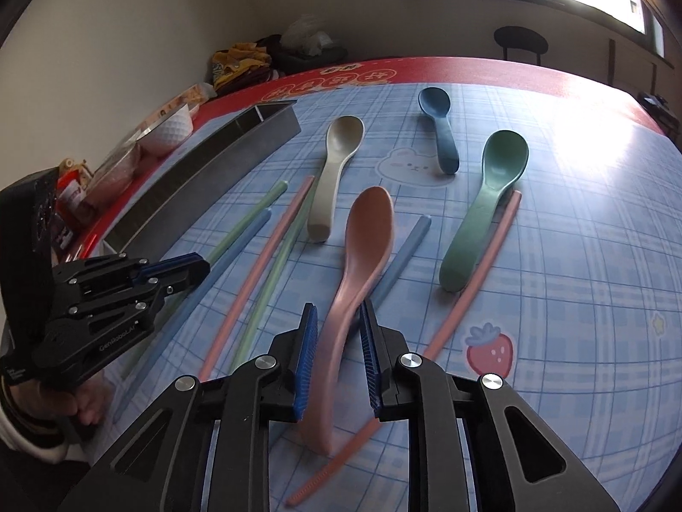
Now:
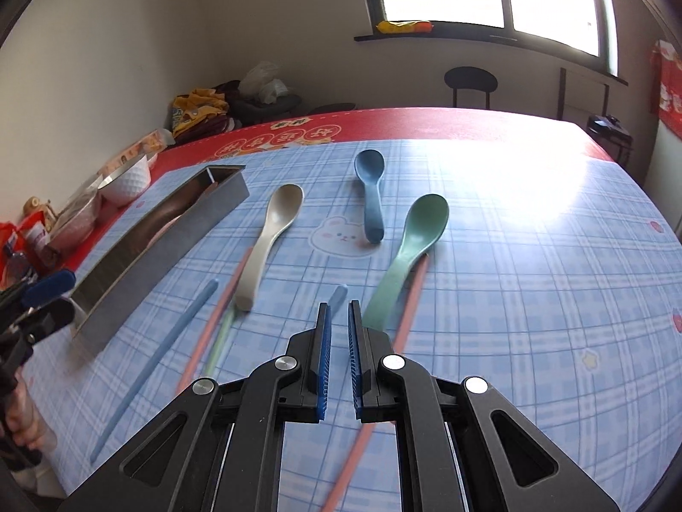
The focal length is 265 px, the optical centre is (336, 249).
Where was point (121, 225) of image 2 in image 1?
[162, 172]
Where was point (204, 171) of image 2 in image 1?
[251, 109]
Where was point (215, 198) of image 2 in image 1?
[263, 132]
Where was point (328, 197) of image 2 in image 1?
[392, 130]
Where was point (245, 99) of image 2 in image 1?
[288, 51]
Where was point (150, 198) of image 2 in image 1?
[191, 144]
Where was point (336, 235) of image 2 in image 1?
[406, 165]
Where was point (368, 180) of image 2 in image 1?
[435, 115]
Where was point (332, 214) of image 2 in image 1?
[399, 146]
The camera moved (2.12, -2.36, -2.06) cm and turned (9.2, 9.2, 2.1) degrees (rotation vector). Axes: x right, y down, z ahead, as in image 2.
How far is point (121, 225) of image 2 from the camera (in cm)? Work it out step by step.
Same point in image 1: (162, 172)
Lens distortion: too large to triangulate
Estimated depth ≈ 38.3 cm
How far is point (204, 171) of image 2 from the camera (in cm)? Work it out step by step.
Same point in image 1: (251, 109)
Lens distortion: too large to triangulate
Estimated depth ≈ 33.9 cm
